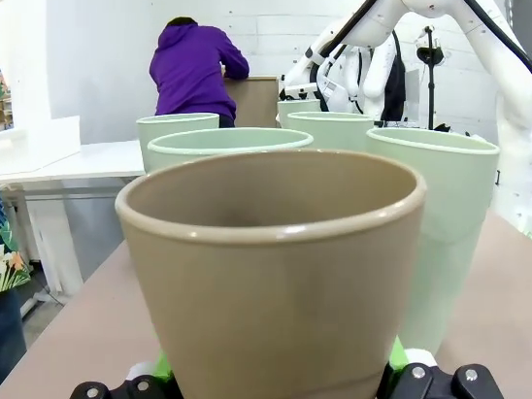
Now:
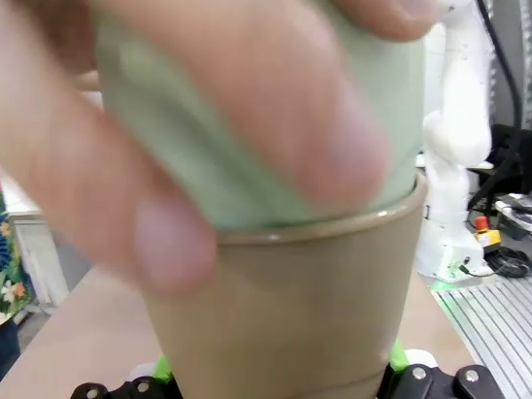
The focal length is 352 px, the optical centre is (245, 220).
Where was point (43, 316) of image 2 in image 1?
[54, 306]
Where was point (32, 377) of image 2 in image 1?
[73, 353]
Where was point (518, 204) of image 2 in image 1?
out of view
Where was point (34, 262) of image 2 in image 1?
[45, 245]
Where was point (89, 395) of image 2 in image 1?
on the gripper
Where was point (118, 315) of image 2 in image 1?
hidden
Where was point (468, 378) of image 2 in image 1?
on the gripper
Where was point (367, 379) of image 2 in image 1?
on the gripper
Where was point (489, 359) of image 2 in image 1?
out of view
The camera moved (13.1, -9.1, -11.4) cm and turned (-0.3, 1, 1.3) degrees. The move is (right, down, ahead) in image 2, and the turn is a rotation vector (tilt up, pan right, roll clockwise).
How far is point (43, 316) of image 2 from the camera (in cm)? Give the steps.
Same point in image 1: (54, 306)
Lens distortion: too large to triangulate
Estimated depth ≈ 195.7 cm
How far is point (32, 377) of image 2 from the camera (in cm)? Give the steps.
Same point in image 1: (73, 353)
Lens distortion: too large to triangulate
Estimated depth ≈ 36.3 cm
